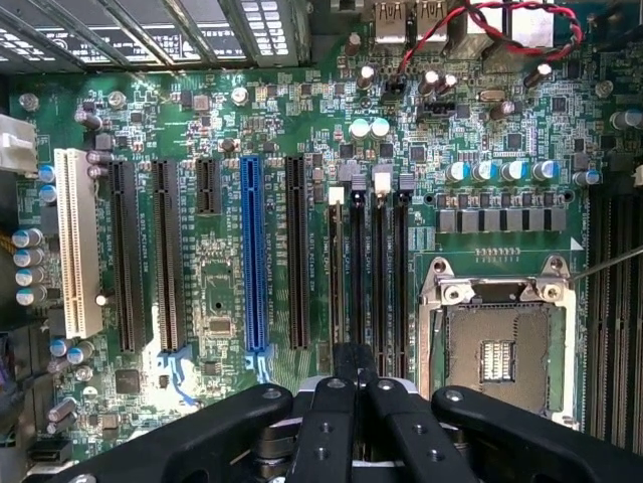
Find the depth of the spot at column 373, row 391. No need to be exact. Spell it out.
One hundred ten millimetres.
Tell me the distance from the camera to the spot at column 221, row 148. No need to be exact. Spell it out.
One hundred eighty-nine millimetres.
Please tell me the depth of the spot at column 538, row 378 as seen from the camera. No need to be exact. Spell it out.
One hundred ninety-three millimetres.
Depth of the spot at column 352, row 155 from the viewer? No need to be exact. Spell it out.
One hundred eighty-eight millimetres.
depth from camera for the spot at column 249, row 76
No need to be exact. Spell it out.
One hundred eighty-seven millimetres.
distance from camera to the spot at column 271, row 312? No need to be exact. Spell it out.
One hundred ninety-four millimetres.
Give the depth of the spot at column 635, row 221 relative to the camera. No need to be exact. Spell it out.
One hundred eighty-six millimetres.
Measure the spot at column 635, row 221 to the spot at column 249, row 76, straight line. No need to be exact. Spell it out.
One hundred ninety-six millimetres.
